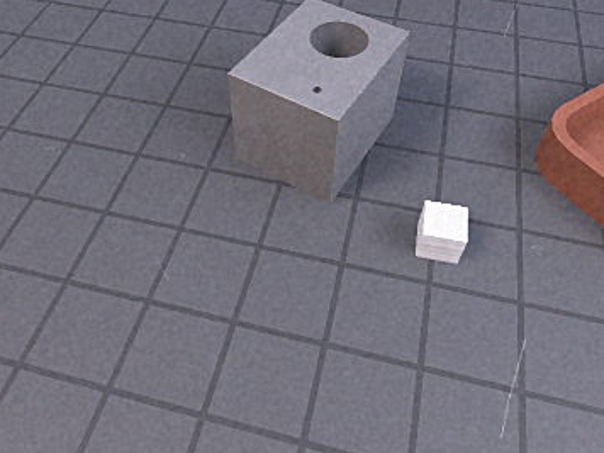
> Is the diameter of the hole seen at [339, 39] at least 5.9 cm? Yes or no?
No
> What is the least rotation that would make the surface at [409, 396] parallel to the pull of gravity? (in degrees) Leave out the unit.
90
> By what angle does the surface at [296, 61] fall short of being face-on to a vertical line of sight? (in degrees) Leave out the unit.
0
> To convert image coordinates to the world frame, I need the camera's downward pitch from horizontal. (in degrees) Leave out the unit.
55
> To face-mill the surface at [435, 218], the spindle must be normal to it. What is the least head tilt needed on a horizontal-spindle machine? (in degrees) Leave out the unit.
90
